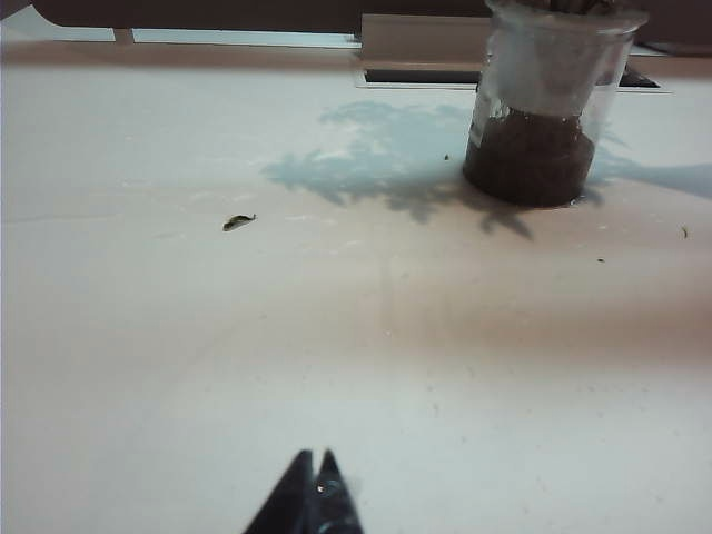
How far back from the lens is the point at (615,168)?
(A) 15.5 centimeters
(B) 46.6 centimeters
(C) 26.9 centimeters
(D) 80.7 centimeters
B
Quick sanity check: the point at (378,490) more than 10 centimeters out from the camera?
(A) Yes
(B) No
A
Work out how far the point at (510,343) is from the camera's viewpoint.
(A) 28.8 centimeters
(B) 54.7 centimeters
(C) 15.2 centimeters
A
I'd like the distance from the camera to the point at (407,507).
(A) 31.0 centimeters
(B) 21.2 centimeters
B
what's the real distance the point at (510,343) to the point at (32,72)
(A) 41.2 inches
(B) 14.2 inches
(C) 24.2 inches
C
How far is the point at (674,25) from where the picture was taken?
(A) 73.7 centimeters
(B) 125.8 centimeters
A
